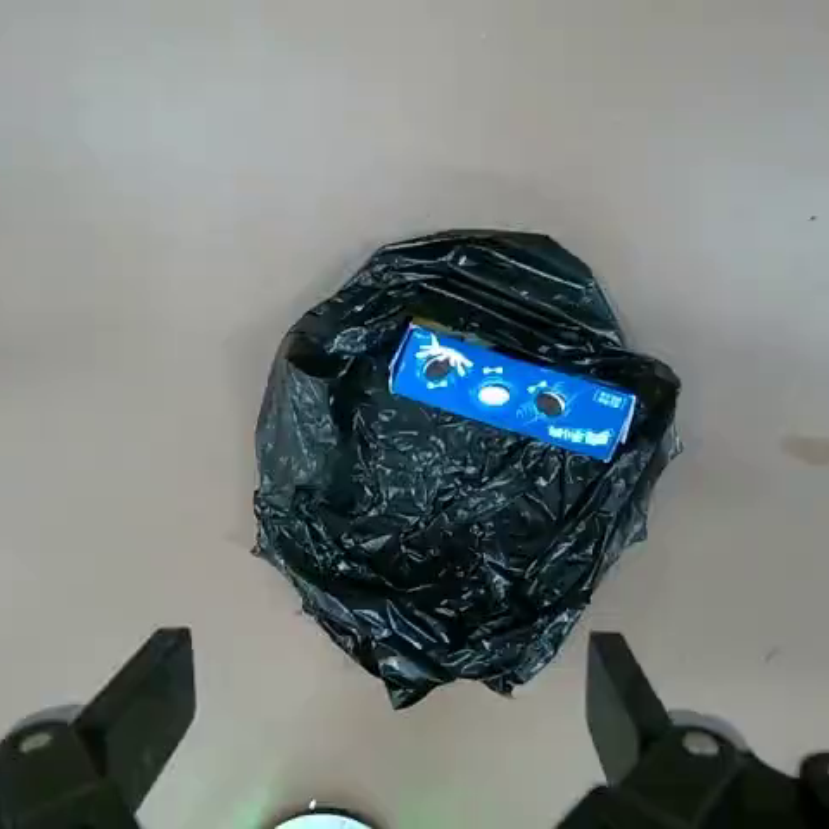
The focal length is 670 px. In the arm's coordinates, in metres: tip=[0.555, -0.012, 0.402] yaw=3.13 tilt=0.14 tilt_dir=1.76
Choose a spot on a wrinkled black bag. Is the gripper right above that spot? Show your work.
Wrinkled black bag: pixel (448, 543)
Where the gripper would land: (412, 373)
Offset right in the picture ≈ 0.028 m
Offset up in the picture ≈ -0.162 m
Picture right, in the arm's axes = (cos(yaw), sin(yaw)) = (cos(3.13), sin(3.13)) = (-1.000, 0.012)
Picture up, in the arm's axes = (-sin(yaw), cos(yaw)) = (-0.012, -1.000)
Move = offset right × picture right + offset up × picture up = 0.028 × (-1.000, 0.012) + (-0.162) × (-0.012, -1.000) = (-0.026, 0.162) m
Goal = tip + move = (0.555, -0.012) + (-0.026, 0.162) = (0.529, 0.150) m
Length of the move = √((-0.026)² + 0.162²) = 0.164 m
Lined up (within 0.02 m)? 0.164 ≥ 0.02, so no
